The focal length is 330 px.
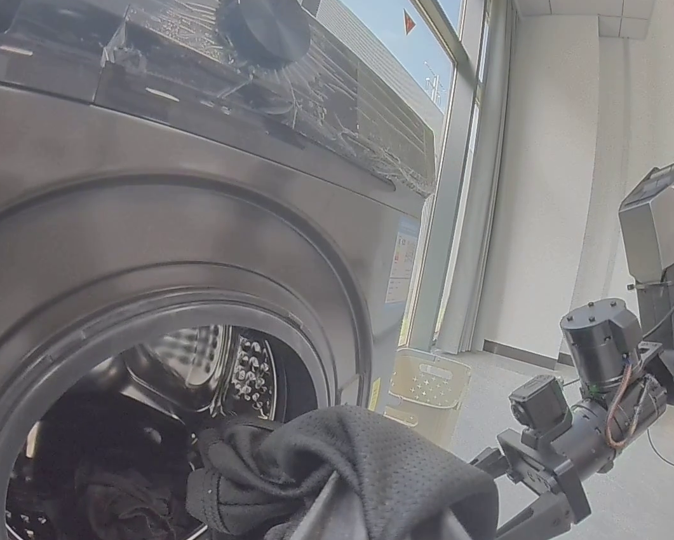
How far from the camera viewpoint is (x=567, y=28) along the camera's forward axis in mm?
1931

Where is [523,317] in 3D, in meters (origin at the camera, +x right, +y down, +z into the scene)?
(1.305, 0.331, 2.079)

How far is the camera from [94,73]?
0.12 meters

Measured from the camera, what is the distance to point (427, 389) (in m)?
1.05

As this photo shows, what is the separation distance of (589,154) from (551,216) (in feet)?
1.78

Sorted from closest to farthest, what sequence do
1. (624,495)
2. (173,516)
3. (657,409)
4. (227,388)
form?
1. (657,409)
2. (173,516)
3. (227,388)
4. (624,495)

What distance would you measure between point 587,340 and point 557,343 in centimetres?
225.9

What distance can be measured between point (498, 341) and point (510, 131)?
155.3cm

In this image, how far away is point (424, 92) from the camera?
1.67 meters

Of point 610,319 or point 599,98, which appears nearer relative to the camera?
point 610,319

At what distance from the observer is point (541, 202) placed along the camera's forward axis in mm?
2020

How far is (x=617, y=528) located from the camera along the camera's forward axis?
1.977 ft

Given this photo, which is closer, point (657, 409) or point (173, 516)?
point (657, 409)

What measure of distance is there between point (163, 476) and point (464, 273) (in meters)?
2.01

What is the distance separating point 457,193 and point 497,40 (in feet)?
4.08

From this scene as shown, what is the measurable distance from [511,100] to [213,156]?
2671mm

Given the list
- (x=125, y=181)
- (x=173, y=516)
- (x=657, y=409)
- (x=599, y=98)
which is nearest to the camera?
(x=125, y=181)

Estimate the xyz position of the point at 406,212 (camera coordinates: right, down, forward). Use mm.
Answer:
(82, -69, 386)

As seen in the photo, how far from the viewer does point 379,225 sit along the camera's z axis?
344 mm

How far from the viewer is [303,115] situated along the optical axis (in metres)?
0.22

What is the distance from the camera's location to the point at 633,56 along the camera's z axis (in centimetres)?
176.5

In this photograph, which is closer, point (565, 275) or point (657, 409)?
point (657, 409)

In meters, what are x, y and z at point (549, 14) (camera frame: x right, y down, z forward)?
(1.730, -2.196, 2.020)
